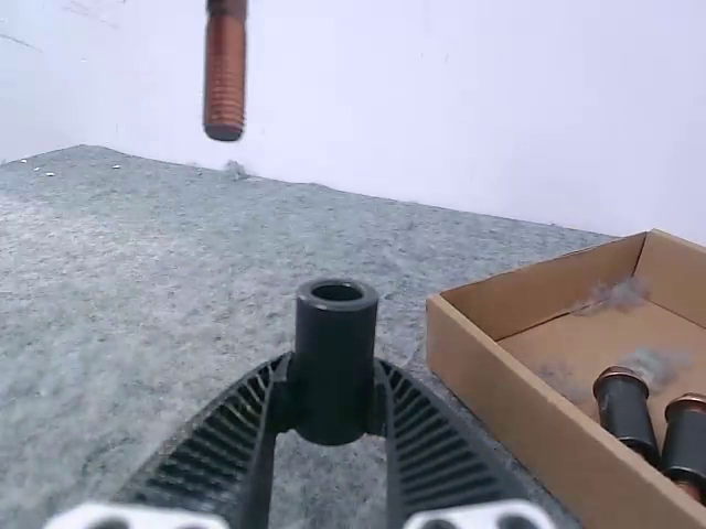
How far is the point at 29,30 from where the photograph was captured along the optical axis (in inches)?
21.41

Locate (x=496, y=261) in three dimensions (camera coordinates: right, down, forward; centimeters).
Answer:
(10.3, 0.1, 34.7)

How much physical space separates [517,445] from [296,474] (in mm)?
87

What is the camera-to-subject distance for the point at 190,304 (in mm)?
292

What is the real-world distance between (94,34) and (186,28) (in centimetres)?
12.4

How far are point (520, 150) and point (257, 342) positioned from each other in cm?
26.3

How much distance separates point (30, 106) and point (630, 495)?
0.69 meters

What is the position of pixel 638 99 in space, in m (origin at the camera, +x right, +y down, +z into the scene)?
(0.199, -0.111, 0.345)

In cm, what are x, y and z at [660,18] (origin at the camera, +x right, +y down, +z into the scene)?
(20.0, -15.6, 31.9)

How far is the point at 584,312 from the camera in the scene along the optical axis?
11.38 inches

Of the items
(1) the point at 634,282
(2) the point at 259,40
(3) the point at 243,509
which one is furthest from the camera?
(2) the point at 259,40

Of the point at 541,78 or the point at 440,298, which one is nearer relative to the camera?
the point at 440,298

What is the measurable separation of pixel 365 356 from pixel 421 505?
4.1 centimetres

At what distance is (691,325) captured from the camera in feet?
0.90

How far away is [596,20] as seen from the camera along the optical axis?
0.34 m

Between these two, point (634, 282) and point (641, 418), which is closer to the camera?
point (641, 418)

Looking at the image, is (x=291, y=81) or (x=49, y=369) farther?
(x=291, y=81)

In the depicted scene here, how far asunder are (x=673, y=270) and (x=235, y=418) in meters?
0.28

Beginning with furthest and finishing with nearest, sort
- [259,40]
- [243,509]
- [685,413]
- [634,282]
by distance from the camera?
[259,40]
[634,282]
[685,413]
[243,509]

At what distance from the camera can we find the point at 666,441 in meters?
0.18

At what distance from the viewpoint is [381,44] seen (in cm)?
40.4

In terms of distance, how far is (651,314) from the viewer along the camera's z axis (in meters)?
0.29

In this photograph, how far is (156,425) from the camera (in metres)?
0.21
